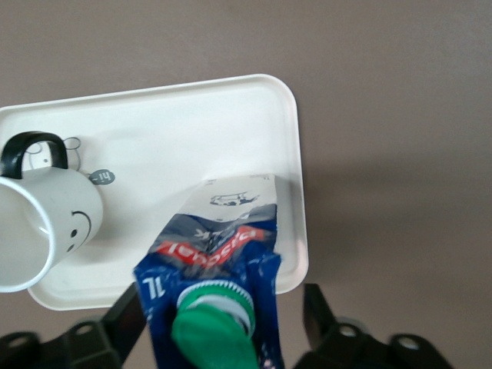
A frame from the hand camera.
sideways offset of the green cap seen at x=215, y=327 from fingertips ... 0.1 centimeters left
tool tip to the carton seen at x=218, y=254 ... 5.2 centimeters
range to the green cap seen at x=215, y=327 ... 10.4 centimeters
